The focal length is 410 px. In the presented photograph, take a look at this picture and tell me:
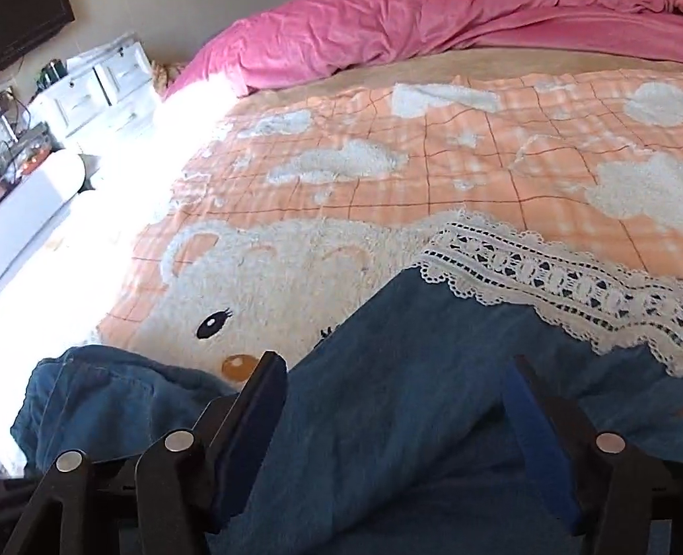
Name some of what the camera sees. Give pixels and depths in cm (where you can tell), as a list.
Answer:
- lace-trimmed legs (584, 287)
- cluttered white dresser (94, 88): 131.0 cm
- peach checked blanket (629, 135): 29.8 cm

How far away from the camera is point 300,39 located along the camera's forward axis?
2.470ft

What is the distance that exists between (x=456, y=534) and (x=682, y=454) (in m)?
0.10

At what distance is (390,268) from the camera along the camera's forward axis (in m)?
0.30

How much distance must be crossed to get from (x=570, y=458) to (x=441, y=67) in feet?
2.23

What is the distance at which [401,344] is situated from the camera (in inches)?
8.23

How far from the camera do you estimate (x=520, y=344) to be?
7.08 inches

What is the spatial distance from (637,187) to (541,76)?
270mm

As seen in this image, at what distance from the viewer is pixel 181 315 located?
34.9 cm

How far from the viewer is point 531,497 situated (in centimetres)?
14.0

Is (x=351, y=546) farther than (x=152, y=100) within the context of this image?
No

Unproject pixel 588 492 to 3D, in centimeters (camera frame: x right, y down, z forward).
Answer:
(4.4, 4.1, 5.7)

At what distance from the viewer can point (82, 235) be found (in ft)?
2.01

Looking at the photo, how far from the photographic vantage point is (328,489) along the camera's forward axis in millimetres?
161

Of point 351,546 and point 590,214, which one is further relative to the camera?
point 590,214

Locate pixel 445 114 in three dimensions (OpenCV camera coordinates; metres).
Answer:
(0.115, -0.185, 0.423)

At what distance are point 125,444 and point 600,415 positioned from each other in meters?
0.28

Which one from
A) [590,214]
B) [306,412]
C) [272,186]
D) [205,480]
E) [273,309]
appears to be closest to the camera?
[205,480]
